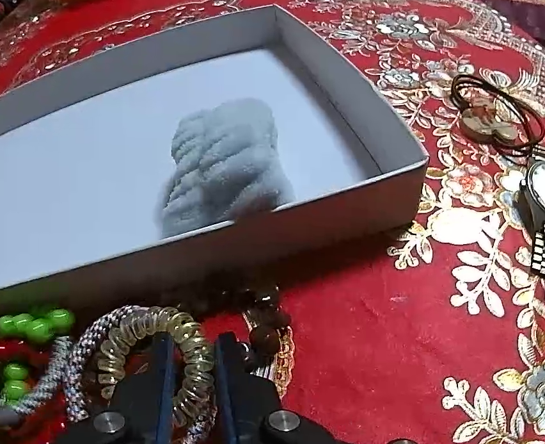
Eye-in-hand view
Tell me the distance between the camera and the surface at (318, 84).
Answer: 24.5 cm
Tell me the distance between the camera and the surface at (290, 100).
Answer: 23.6 cm
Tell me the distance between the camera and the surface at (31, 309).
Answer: 13.4 cm
